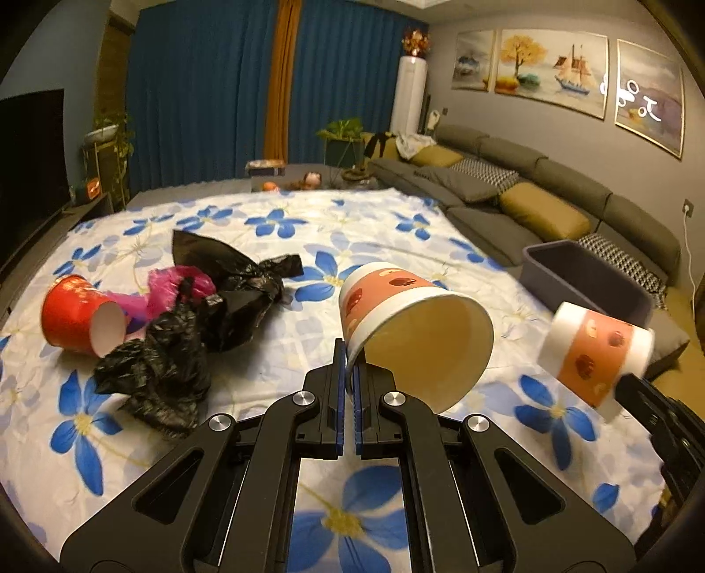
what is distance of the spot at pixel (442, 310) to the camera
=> approximately 5.4 in
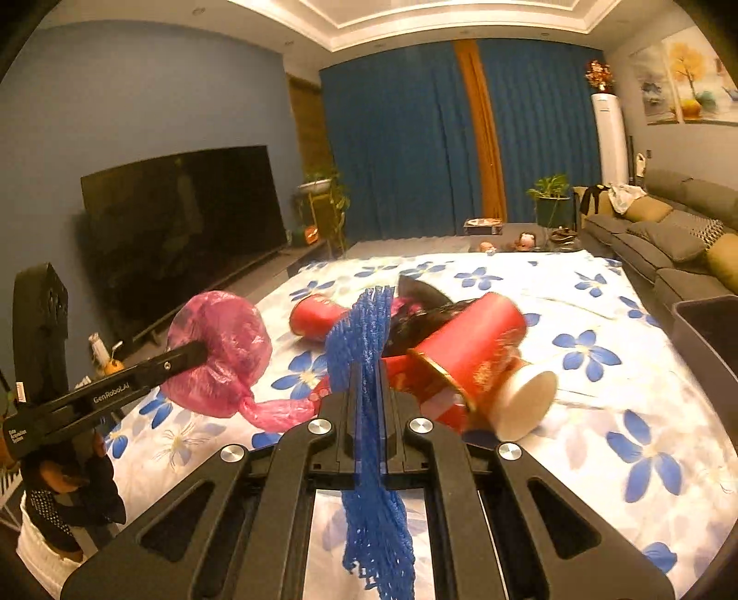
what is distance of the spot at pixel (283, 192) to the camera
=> approximately 91.4 in
